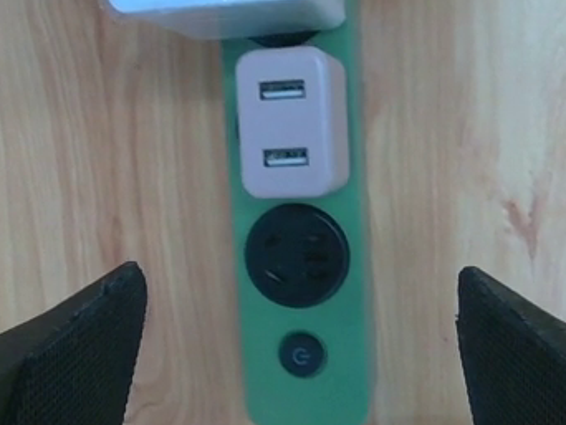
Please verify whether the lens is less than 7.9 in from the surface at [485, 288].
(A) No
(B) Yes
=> B
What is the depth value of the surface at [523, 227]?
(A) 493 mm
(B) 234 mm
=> B
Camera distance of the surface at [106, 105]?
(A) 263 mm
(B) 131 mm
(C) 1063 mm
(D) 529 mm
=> A
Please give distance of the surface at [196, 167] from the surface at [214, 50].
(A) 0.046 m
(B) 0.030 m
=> A
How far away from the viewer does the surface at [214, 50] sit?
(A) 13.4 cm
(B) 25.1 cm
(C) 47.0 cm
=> B
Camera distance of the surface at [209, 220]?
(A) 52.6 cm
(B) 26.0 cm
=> B
